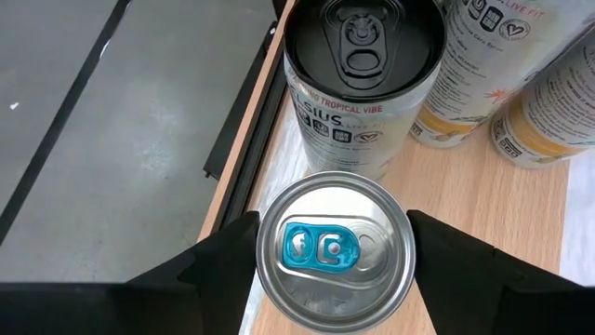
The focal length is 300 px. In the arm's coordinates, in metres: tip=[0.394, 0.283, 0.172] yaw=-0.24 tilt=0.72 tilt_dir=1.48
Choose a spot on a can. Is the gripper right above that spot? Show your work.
Can: at (336, 242)
Where the gripper would land: (328, 222)
Offset right in the picture ≈ 0.003 m
Offset up in the picture ≈ -0.009 m
Picture right, in the arm's axes = (cos(yaw), sin(yaw)) = (cos(-0.24), sin(-0.24)) = (0.971, -0.238)
Picture up, in the arm's axes = (-sin(yaw), cos(yaw)) = (0.238, 0.971)
Move = offset right × picture right + offset up × picture up = 0.003 × (0.971, -0.238) + (-0.009) × (0.238, 0.971) = (0.001, -0.009) m
Target = tip + move = (0.394, 0.283) + (0.001, -0.009) = (0.395, 0.274) m
Distance to move = √(0.001² + (-0.009)²) = 0.009 m
Lined up (within 0.02 m)? 0.009 < 0.02, so yes
